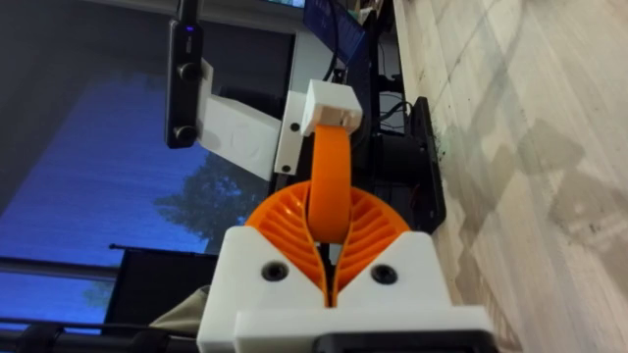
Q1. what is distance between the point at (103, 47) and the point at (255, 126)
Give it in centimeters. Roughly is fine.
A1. About 315 cm apart.

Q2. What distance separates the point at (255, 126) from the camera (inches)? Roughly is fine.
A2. Roughly 13 in from the viewpoint.

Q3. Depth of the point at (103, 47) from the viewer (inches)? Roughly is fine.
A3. I'd say 112 in.

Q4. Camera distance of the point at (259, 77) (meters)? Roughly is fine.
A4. Close to 2.98 m.

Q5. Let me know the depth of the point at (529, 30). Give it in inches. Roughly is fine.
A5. Somewhere near 12 in.

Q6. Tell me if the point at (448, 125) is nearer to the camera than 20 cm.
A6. No.

